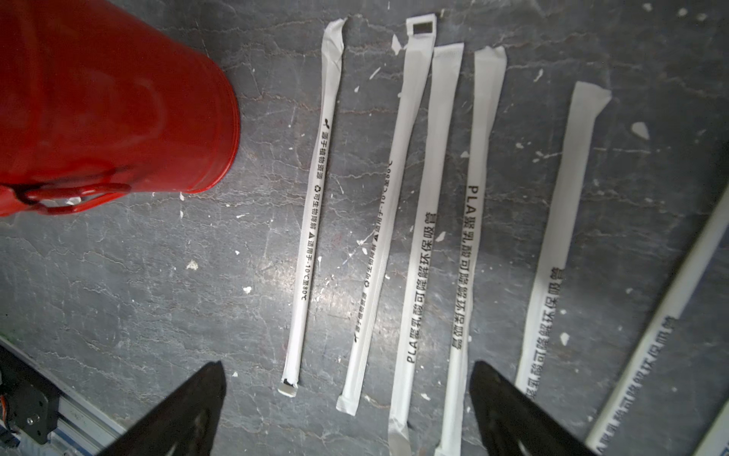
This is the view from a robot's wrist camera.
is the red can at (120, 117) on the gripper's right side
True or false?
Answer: False.
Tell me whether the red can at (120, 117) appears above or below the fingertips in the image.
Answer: Above.
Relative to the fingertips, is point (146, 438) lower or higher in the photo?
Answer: Lower.
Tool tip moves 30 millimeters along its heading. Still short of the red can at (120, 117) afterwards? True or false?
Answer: True.
